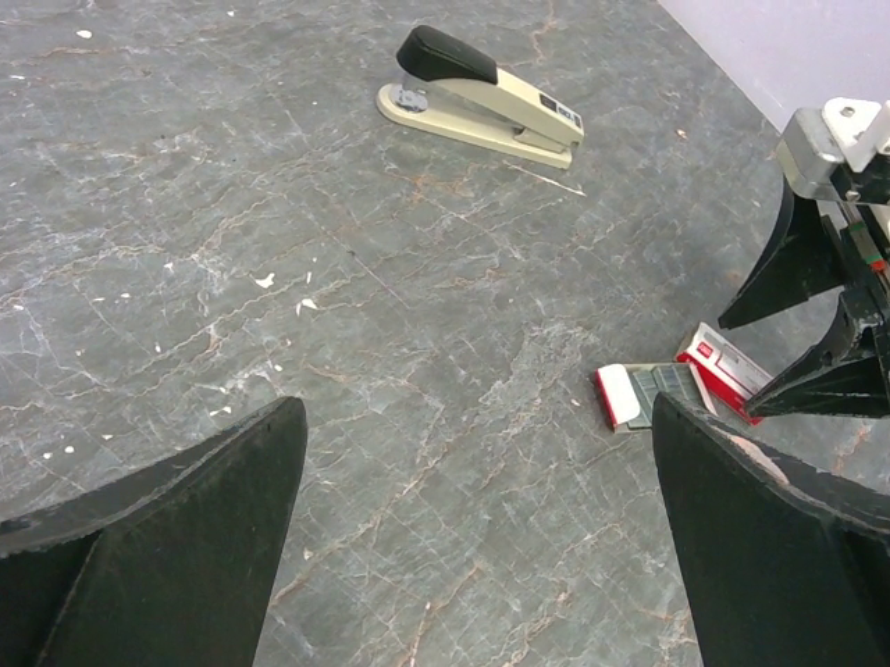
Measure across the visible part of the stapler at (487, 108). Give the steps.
Actual span ≈ 13.9 cm
Edge pixels: (401, 69), (572, 148)
Apparent span = √((572 - 401)² + (148 - 69)²) = 188 px
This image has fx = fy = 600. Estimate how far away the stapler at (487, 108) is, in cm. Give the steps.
Distance = focal length × actual span / apparent span = 600 × 13.9 / 188 = 44.4 cm
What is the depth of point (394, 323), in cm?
33.1
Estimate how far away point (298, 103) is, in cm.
39.6
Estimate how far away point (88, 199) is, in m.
0.301
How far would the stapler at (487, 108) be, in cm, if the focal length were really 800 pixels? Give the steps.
Distance = focal length × actual span / apparent span = 800 × 13.9 / 188 = 59.1 cm
